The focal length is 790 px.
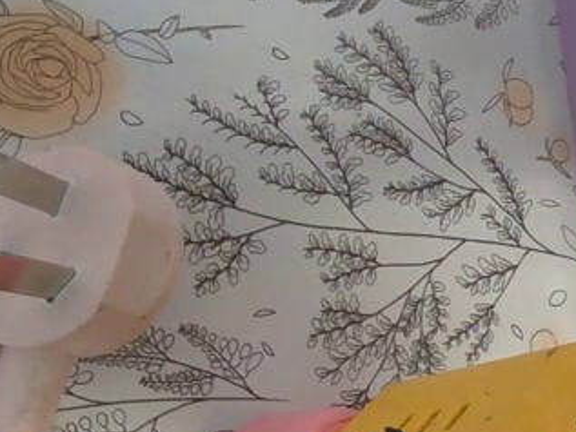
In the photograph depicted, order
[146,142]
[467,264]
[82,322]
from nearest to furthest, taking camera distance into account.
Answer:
[82,322] < [146,142] < [467,264]

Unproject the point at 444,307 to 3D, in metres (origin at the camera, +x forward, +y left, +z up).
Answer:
(0.197, -0.040, -0.023)

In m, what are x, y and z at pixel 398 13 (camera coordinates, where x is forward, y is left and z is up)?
(0.202, -0.029, 0.053)

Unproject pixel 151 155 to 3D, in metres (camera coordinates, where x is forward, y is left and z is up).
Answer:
(0.179, 0.028, 0.013)

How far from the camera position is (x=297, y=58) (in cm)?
19.2

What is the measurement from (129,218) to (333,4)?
0.274 ft

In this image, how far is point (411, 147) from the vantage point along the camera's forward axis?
199 mm

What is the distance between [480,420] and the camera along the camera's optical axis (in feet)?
0.40

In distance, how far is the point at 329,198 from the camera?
0.19 meters

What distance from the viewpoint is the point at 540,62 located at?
0.21m

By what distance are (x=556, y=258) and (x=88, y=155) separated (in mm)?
124

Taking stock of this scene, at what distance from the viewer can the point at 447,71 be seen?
205 millimetres

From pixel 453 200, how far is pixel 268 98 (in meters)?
0.05

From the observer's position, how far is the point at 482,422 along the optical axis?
0.391 feet

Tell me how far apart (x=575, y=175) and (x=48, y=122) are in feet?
0.44

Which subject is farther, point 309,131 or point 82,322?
point 309,131

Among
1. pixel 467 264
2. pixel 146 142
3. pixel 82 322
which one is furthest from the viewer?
pixel 467 264

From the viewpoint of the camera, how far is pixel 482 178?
0.670 ft

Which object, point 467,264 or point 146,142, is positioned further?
point 467,264

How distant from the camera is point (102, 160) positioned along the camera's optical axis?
0.502 ft

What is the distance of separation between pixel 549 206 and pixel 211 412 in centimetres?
10.4

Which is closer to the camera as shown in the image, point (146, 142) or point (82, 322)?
point (82, 322)

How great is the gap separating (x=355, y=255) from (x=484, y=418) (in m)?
0.07
